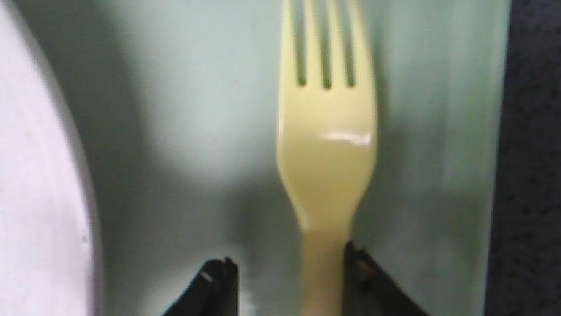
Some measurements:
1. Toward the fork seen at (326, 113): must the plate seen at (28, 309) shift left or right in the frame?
right
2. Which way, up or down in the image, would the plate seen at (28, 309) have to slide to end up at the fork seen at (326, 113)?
up
